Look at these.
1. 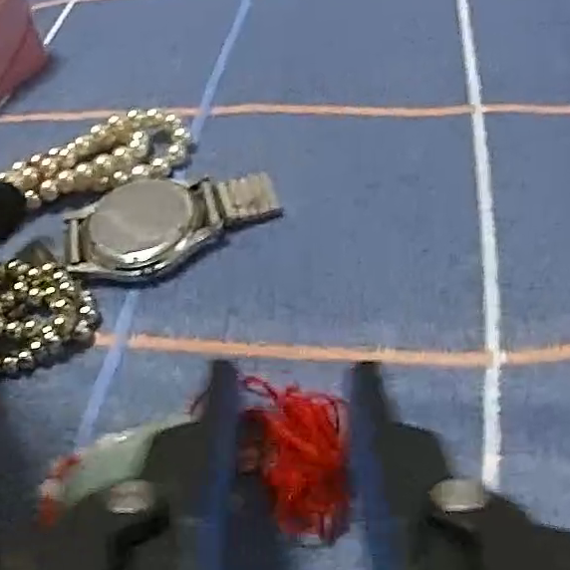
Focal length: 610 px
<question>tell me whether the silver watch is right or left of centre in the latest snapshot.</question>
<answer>left</answer>
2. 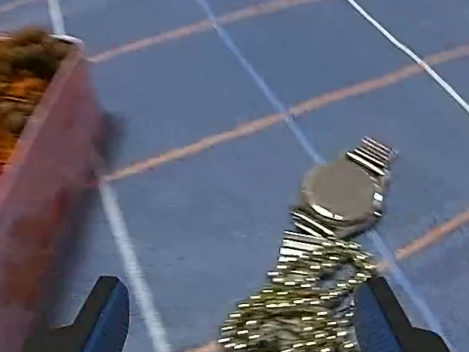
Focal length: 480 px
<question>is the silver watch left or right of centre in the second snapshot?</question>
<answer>right</answer>
